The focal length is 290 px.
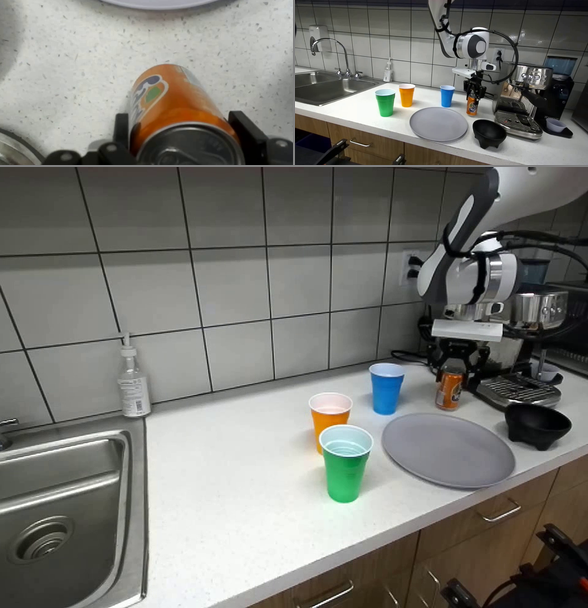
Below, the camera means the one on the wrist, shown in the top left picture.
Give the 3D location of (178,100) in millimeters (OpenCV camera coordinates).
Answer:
(16, 10, 151)

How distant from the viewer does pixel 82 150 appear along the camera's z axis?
0.259 metres

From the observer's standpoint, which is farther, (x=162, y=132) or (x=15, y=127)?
(x=15, y=127)

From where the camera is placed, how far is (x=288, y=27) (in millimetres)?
233

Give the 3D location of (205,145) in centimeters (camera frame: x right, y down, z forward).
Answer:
(2.7, 3.0, 13.6)

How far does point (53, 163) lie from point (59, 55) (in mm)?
138

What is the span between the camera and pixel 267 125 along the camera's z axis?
260 mm

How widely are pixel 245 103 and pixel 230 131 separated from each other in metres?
0.122

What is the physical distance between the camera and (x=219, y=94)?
0.814 feet

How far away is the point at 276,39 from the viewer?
0.235 meters

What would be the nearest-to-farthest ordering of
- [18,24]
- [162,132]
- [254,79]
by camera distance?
[162,132], [18,24], [254,79]

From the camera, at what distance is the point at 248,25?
0.756 ft

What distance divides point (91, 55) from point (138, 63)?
39 mm

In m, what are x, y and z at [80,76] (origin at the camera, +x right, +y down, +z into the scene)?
(-0.055, -0.005, 0.236)

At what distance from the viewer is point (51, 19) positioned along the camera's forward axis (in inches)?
8.69

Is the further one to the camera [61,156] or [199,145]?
[199,145]

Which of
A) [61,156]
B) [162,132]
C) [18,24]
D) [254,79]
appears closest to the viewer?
[61,156]

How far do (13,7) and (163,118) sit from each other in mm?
154

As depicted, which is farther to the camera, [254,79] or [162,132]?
[254,79]

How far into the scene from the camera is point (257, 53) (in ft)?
0.781

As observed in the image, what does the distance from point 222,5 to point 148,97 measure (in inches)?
4.02

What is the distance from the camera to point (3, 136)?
0.758 ft

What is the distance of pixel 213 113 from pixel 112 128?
5.13 inches
